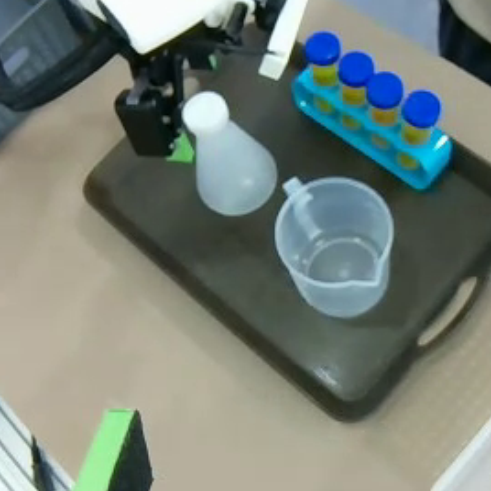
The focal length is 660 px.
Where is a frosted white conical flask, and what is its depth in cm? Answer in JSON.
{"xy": [233, 163], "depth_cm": 61.3}
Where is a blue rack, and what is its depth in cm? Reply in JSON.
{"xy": [319, 103], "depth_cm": 67.3}
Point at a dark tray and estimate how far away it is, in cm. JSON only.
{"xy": [453, 228], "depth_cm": 64.6}
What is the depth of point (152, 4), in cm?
34.7
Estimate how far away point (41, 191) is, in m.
0.725
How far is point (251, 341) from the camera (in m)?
0.599
